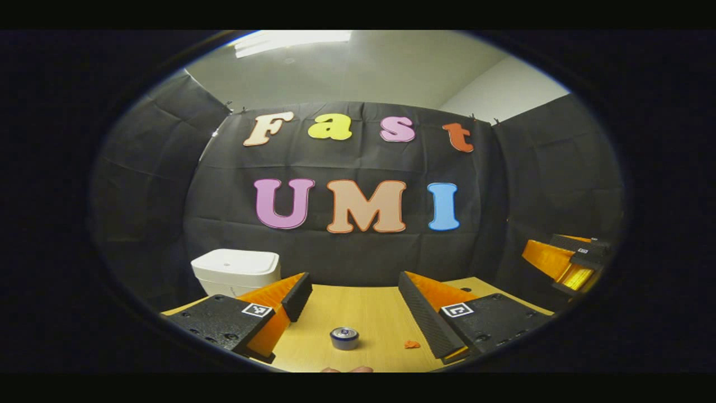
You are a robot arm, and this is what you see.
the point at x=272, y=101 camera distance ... 68.2 inches
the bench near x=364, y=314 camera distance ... 19.9 inches
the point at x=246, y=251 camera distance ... 16.9 inches
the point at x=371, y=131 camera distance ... 32.7 inches
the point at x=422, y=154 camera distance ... 30.4 inches
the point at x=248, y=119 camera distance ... 33.6 inches
